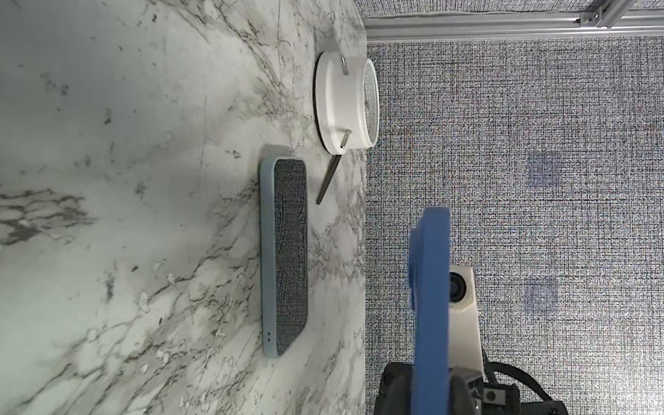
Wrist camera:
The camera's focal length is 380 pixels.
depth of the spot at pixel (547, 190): 675mm
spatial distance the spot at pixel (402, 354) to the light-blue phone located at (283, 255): 523mm
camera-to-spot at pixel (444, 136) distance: 730mm
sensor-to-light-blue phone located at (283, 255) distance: 325mm
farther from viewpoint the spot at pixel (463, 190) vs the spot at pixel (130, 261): the spot at pixel (463, 190)
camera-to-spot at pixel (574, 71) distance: 659mm
